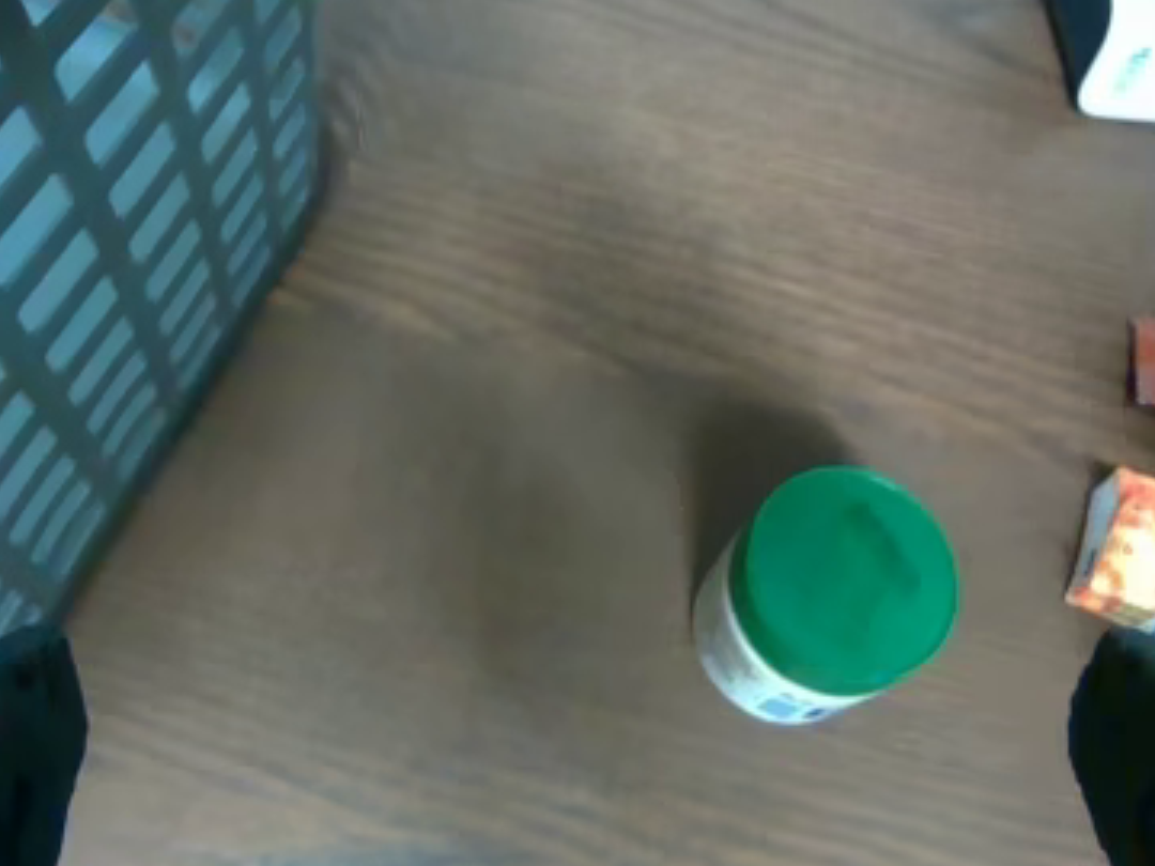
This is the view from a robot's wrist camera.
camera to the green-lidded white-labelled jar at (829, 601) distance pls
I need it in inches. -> Roughly 12.1 inches.
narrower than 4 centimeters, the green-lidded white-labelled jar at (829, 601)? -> No.
